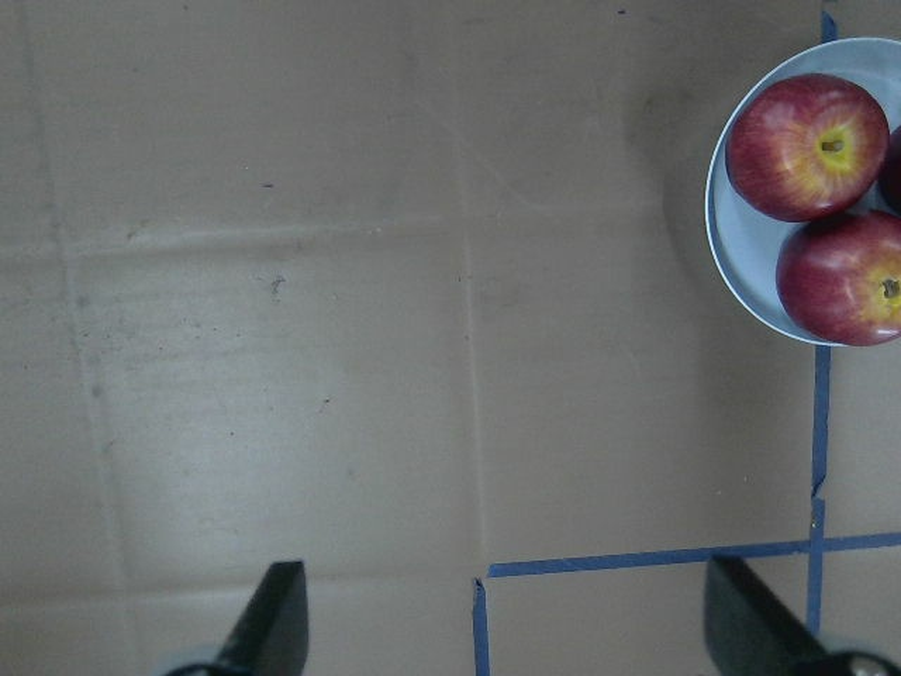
Q: If the gripper's fingertips are the origin and the axes are the camera's (x right, y down, z forward), what are the apple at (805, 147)'s coordinates in centimetres?
A: (17.2, -15.8, 17.9)
